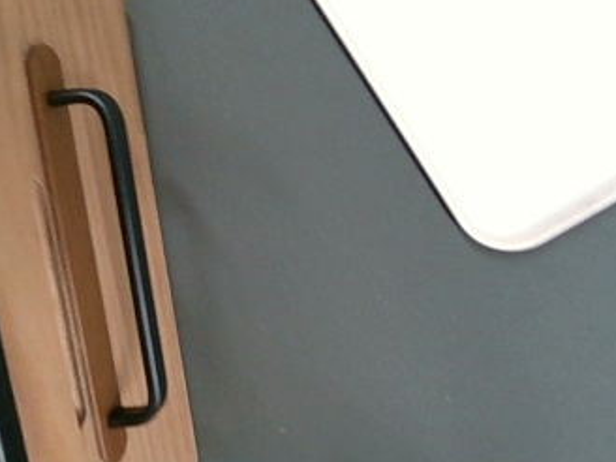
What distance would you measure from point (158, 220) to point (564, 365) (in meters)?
0.276

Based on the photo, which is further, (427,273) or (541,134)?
(427,273)

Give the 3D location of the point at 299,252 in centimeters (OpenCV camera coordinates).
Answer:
(-0.6, 1.4, 47.2)

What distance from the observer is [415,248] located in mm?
461

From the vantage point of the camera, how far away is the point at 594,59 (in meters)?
0.424

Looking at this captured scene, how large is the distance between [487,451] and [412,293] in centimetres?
12.0

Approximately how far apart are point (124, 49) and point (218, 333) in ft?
0.636

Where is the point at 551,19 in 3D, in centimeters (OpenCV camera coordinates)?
(13.4, -11.7, 42.3)

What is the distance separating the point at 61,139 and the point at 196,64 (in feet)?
0.456

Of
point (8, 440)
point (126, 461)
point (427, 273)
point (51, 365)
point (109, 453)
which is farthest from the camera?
point (427, 273)

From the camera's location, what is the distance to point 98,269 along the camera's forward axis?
364mm

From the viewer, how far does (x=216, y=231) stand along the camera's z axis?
477 mm

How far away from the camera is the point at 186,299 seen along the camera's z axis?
1.606ft

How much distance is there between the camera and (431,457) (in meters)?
0.488

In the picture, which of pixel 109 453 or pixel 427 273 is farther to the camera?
pixel 427 273

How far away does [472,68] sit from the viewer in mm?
433

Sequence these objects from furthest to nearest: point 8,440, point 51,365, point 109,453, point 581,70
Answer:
point 581,70 → point 109,453 → point 51,365 → point 8,440

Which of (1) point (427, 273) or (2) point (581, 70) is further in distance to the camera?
(1) point (427, 273)

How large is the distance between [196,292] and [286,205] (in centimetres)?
8.7

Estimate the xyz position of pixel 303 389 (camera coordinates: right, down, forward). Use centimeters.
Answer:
(-0.3, 10.9, 49.0)

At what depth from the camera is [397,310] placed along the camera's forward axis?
471mm

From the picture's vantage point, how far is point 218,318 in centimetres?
48.8

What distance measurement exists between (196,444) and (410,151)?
253mm
